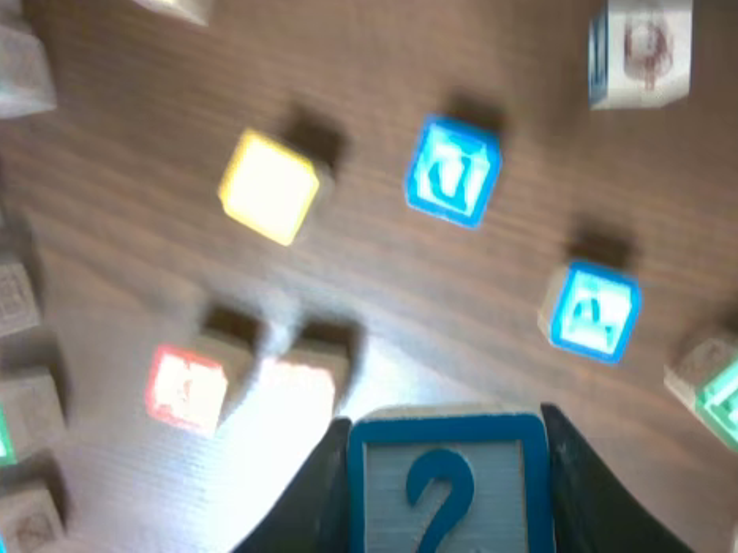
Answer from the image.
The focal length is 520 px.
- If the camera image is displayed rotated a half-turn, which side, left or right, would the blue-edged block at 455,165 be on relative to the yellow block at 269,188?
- Left
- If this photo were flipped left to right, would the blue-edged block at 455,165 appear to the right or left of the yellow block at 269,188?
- Left
